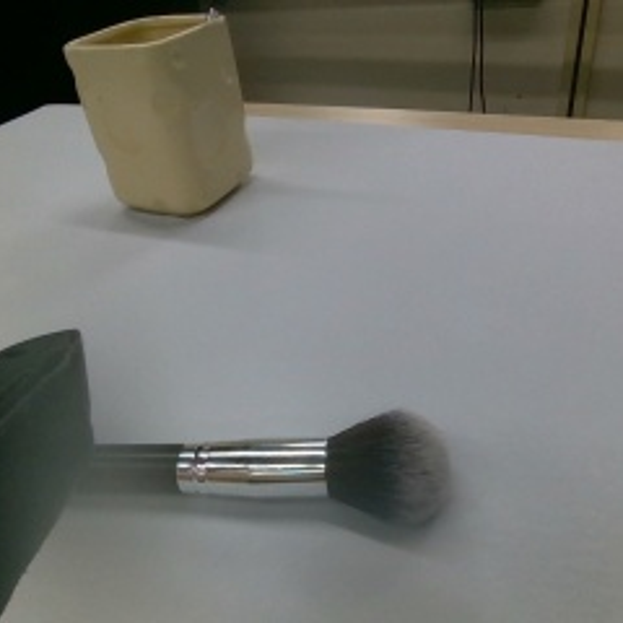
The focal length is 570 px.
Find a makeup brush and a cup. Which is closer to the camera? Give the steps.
Makeup brush: at (375, 468), depth: about 17.0 cm
Cup: at (151, 66), depth: about 30.9 cm
Compare the depths: 17.0 < 30.9
Answer: makeup brush
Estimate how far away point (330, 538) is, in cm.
17.6
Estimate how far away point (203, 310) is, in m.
0.286
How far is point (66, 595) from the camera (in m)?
0.172
